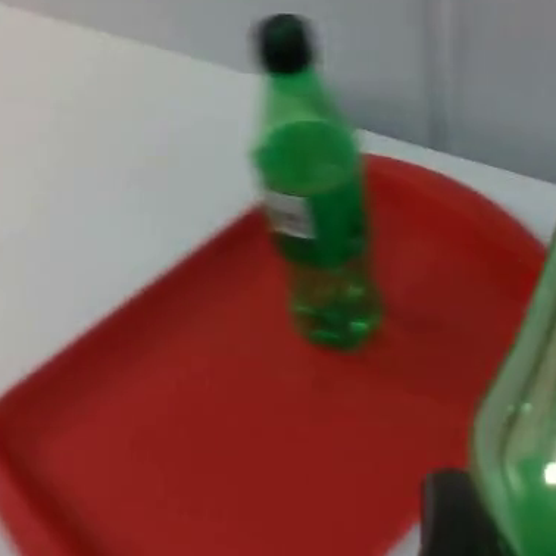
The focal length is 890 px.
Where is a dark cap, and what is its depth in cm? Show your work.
Pixel: (284, 41)
Edge pixels: (279, 14), (290, 74)
Size in the image = sqrt((290 - 279)^2 + (74 - 14)^2) = 61 px
Physical size ≈ 3.2 cm
Depth = focal length * physical size / size in the image = 890 * 3.2 / 61 = 46.7 cm
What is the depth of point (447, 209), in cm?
65.4
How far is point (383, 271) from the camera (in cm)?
64.9
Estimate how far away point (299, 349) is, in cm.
61.1
